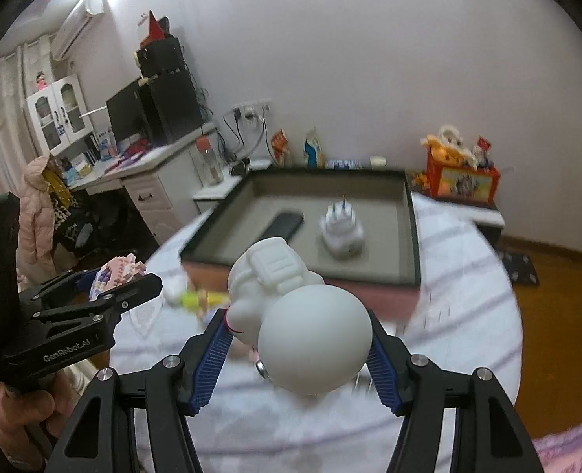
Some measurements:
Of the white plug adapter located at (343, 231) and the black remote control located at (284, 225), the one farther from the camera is the black remote control.
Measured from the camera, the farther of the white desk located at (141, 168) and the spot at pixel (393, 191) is the white desk located at (141, 168).
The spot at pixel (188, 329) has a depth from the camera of 0.261 m.
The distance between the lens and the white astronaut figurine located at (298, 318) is 0.082 m.
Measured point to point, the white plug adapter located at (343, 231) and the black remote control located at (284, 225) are 0.102 m apart.
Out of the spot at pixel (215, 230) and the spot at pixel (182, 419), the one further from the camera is the spot at pixel (215, 230).
